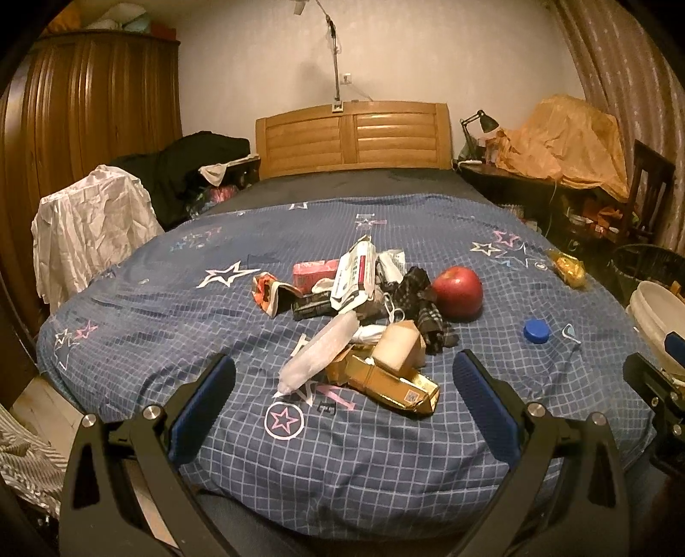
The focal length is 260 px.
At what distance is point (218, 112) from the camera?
174.1cm

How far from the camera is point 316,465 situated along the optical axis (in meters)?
0.190

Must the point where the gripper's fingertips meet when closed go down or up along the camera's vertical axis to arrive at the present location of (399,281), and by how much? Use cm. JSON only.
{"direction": "up", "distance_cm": 3.7}

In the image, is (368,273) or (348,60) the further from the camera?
(348,60)

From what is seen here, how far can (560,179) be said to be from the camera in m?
1.032

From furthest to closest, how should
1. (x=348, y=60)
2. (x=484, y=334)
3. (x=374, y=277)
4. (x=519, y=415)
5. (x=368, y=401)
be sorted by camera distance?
(x=348, y=60) > (x=374, y=277) > (x=484, y=334) > (x=368, y=401) > (x=519, y=415)

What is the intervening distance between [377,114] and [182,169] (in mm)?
1440

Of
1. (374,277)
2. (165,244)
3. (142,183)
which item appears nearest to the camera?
(374,277)

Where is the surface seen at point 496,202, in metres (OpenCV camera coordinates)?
(0.853, -0.453, 1.265)

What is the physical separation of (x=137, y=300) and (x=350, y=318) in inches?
19.97

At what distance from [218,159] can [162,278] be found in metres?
1.455

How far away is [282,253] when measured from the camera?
61.7 centimetres

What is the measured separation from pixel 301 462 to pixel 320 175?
1.791m

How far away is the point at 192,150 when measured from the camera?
1547mm

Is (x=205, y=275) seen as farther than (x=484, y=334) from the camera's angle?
Yes

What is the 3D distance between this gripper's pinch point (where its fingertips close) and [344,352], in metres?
0.143

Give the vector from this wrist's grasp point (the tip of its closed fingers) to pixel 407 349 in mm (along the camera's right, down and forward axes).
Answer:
(58, 27, 104)

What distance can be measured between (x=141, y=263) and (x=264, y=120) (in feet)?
5.431

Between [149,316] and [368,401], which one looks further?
[149,316]

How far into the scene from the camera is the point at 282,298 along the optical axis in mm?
416

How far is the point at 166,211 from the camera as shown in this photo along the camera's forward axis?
4.449 ft

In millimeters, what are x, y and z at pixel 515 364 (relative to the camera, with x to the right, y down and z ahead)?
(203, 98, 257)

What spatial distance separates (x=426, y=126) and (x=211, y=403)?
2.039 metres

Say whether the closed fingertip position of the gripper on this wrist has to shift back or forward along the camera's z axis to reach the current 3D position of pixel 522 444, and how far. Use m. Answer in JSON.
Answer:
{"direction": "back", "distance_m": 0.077}

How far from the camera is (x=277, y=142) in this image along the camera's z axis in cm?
181.6

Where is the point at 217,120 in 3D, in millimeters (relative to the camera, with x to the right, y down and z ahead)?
(-1115, -1419, 1781)

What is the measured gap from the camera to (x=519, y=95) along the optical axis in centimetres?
132.9
